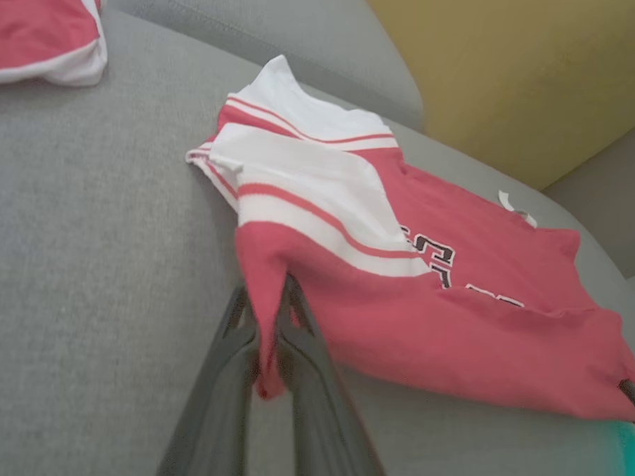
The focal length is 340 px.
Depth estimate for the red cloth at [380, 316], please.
Around 6.8 inches.
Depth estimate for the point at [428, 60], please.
Around 30.8 inches.
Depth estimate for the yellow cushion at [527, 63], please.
Around 24.1 inches.
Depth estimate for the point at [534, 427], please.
Around 9.8 inches.
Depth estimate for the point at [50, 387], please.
Around 4.4 inches.
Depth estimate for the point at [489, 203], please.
Around 16.0 inches.
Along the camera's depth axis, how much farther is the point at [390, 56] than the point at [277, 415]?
Roughly 21.7 inches farther from the camera.
